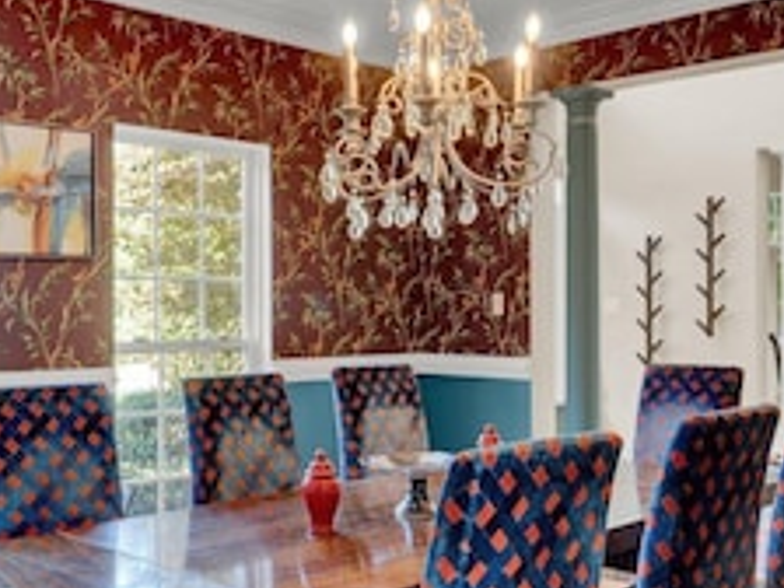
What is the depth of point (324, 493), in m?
2.57
